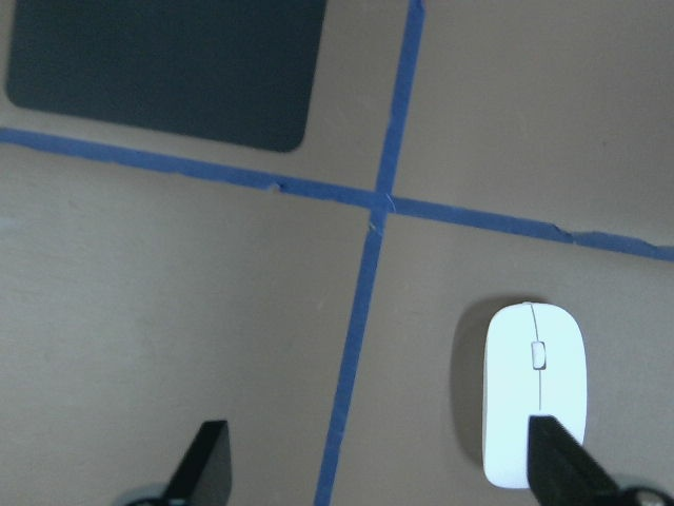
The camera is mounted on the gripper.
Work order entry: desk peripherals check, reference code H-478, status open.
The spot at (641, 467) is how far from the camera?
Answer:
30 centimeters
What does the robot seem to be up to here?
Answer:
The gripper is open above the table near a white mouse, perhaps about to pick it up or having just let it go, though a single photo can't settle which.
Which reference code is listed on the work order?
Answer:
H-478
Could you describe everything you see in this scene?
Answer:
A grayish-brown tabletop is divided into four sections by crossing strips of blue tape. A dark, flat, round-cornered pad lies in the upper left section, and a white computer mouse rests in the lower right one. Two dark gripper fingers poke in from the bottom edge, the right one covering part of the mouse.
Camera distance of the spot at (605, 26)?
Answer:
27 centimeters
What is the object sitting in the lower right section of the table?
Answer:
It is a white computer mouse with a small scroll wheel.
